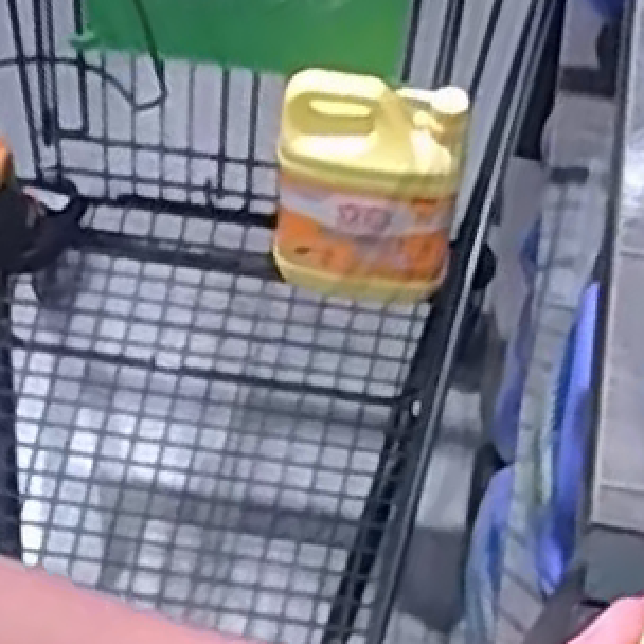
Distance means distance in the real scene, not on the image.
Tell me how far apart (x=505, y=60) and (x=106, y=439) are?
0.438m

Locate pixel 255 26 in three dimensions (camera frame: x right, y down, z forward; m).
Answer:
(-0.053, -0.229, 1.117)

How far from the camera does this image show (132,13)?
1121 mm

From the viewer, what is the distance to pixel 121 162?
3.992ft

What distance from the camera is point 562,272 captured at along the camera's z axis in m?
1.133

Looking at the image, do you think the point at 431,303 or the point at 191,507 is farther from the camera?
the point at 431,303

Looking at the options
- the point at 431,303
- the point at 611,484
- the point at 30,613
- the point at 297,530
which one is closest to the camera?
the point at 30,613

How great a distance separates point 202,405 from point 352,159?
23.9 cm

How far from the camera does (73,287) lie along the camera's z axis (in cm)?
120.2

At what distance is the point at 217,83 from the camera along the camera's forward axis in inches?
45.72

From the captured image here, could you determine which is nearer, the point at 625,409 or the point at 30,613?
the point at 30,613

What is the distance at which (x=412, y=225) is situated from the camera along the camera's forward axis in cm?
111.6

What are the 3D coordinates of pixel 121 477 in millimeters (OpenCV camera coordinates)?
(-161, 125, 1115)

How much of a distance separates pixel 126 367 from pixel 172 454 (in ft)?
0.304

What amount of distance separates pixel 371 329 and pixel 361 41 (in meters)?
0.241

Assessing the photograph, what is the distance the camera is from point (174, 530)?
3.579 feet

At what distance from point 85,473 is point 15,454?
6.1 centimetres

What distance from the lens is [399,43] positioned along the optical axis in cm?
109.8

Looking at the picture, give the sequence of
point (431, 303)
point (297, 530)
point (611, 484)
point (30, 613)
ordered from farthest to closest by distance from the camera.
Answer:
point (431, 303), point (297, 530), point (611, 484), point (30, 613)

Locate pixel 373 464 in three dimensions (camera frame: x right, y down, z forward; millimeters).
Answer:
(42, 116, 1135)

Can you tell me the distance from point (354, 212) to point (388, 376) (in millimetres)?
147

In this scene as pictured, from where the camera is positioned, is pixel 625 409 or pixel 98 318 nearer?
pixel 625 409

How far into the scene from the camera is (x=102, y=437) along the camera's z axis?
1132 millimetres
